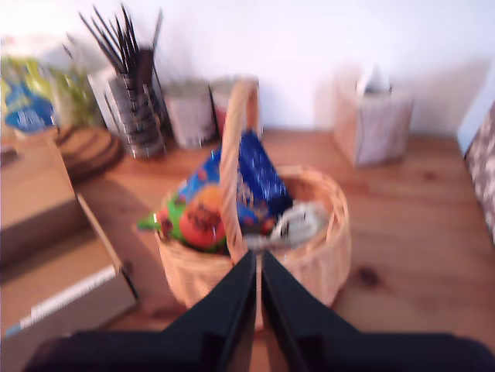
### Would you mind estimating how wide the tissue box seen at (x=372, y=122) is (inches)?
5.2in

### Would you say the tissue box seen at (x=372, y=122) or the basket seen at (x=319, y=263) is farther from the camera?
The tissue box

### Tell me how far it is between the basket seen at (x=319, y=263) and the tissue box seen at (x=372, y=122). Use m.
0.345m

